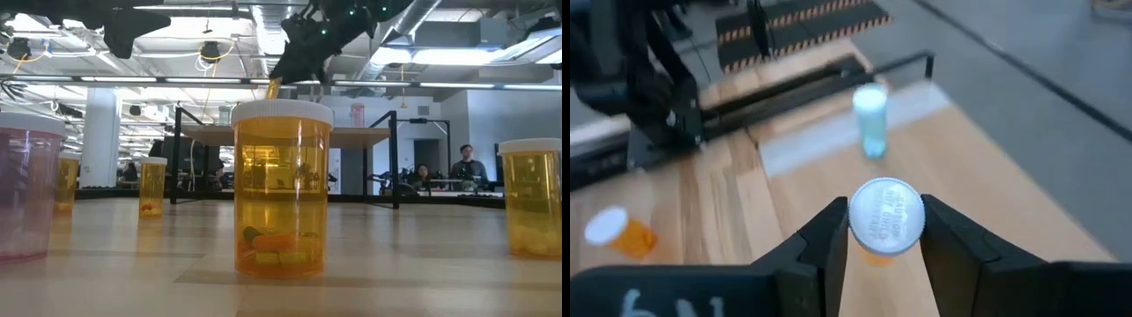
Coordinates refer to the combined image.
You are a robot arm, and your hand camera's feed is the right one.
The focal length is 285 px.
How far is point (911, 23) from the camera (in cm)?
248.3
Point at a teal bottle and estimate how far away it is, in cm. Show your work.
Location: (870, 119)
Edges: (857, 120), (886, 121)
Size in the image = sqrt((886 - 857)**2 + (121 - 120)**2) = 29 px
Physical size ~ 2.3 cm
Depth = focal length * physical size / size in the image = 285 * 2.3 / 29 = 22.6 cm
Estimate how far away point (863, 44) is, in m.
2.342
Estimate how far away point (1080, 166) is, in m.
1.377
